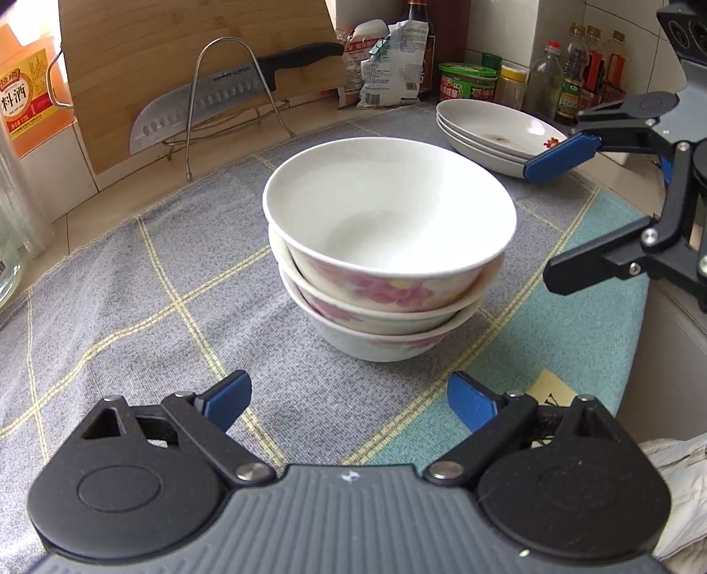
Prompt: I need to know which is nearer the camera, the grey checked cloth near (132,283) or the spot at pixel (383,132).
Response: the grey checked cloth near (132,283)

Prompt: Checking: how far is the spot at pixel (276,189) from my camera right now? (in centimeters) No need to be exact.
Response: roughly 14 cm

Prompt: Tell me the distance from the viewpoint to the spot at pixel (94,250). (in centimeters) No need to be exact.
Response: roughly 24 cm

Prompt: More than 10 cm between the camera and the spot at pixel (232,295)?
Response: yes

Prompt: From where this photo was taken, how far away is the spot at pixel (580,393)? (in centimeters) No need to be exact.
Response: roughly 16 cm

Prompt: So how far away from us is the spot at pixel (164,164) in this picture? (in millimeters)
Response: roughly 356 mm

